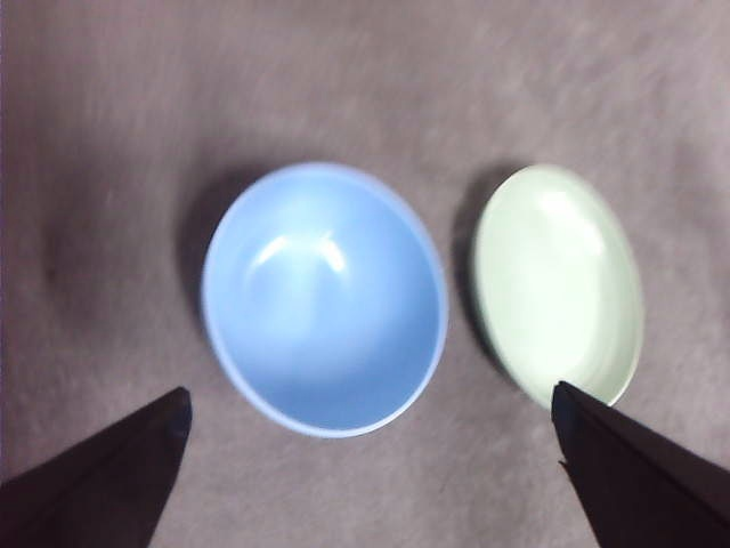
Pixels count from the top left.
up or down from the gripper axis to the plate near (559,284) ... down
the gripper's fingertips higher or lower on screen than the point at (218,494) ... higher
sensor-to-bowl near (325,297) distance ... 12.4 inches
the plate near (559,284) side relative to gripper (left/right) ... right
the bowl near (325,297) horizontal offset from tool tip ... 1.2 inches left
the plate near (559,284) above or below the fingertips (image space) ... above
